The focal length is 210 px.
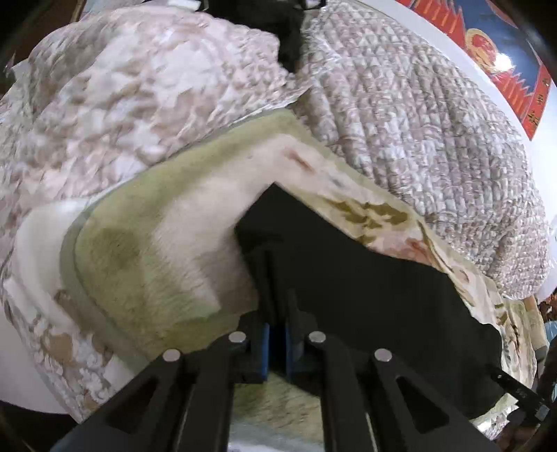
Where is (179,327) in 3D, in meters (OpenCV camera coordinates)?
(-0.050, 0.046, 0.096)

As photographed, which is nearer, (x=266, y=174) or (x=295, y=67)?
(x=266, y=174)

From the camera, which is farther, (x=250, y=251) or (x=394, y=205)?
(x=394, y=205)

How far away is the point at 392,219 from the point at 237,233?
31.5 cm

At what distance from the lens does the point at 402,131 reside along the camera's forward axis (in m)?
0.406

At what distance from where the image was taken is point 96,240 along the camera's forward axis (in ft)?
0.316

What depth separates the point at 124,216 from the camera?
11.6 cm

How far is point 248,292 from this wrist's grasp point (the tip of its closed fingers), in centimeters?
1.7

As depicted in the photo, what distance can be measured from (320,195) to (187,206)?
0.174 m

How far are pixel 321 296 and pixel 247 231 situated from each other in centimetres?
7.5

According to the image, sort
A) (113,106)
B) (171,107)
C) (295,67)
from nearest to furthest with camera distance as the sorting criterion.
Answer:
(113,106), (171,107), (295,67)

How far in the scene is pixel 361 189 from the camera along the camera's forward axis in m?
0.380

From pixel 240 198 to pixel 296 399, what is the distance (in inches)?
6.29

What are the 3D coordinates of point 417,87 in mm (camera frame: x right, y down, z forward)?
(353, -375, 342)

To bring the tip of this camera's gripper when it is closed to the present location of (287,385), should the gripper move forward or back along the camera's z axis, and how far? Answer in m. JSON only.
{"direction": "back", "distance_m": 0.030}

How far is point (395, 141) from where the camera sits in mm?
417

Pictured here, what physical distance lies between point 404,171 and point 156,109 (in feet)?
1.713

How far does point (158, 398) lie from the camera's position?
4.4 cm

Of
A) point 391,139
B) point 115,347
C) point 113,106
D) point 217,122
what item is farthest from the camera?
point 391,139

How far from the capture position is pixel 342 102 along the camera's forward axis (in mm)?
392

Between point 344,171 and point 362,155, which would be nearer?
point 344,171

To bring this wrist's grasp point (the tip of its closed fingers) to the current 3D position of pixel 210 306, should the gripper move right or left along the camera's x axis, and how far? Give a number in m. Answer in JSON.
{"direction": "left", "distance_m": 0.036}

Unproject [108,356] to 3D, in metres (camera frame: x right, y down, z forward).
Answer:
(-0.086, 0.060, 0.072)

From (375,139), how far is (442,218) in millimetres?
292

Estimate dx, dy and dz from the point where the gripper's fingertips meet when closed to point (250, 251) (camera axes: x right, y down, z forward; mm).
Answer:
(-17, -26, 13)

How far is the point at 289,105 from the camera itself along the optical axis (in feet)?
1.451

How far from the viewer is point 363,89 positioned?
14.79 inches
